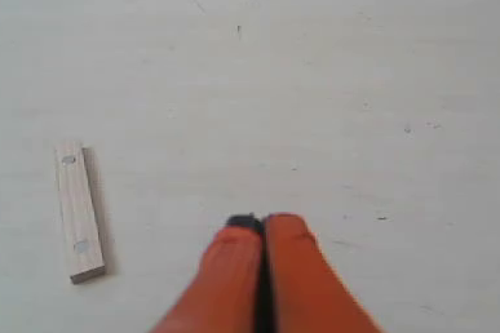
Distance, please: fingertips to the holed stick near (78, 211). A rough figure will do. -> ~29 centimetres
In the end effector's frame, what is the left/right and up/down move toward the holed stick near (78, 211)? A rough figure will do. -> 11 centimetres left and 13 centimetres down
